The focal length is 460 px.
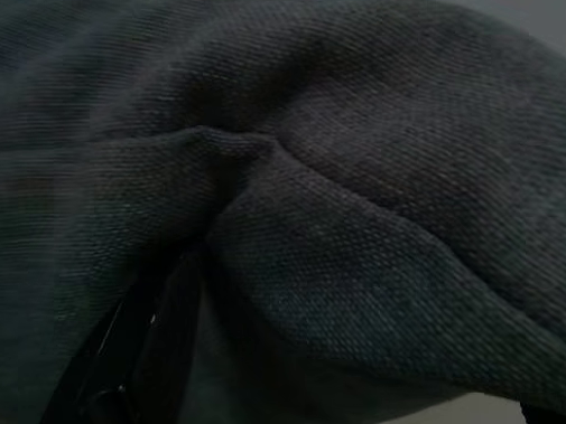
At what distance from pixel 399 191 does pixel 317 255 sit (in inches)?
0.71

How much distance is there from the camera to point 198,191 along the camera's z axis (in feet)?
0.291

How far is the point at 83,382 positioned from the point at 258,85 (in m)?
0.055

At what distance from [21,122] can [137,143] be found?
0.117ft

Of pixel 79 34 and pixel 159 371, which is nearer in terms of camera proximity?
pixel 159 371

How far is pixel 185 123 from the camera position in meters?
0.085

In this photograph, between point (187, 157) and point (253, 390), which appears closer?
point (187, 157)

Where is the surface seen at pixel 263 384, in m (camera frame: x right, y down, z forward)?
(-0.005, 0.044, 0.117)

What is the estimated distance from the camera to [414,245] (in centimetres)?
6.4

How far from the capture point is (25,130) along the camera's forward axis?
102mm

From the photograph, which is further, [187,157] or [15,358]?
[15,358]

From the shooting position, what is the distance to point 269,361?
110 millimetres

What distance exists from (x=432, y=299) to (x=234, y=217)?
0.041 m

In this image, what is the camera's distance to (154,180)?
0.086 meters

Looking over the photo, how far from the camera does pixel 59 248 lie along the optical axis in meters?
0.094

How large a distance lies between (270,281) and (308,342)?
13 millimetres

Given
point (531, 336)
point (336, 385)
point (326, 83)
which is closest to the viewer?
point (531, 336)

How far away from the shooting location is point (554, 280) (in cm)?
5.6

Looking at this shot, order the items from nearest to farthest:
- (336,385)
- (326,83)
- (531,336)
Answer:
(531,336) < (326,83) < (336,385)

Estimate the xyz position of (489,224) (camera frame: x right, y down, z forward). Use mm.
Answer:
(27, 2, 59)

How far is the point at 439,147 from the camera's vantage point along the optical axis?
6.3 cm

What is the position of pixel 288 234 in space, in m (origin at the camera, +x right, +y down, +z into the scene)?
(0.001, 0.004, 0.079)
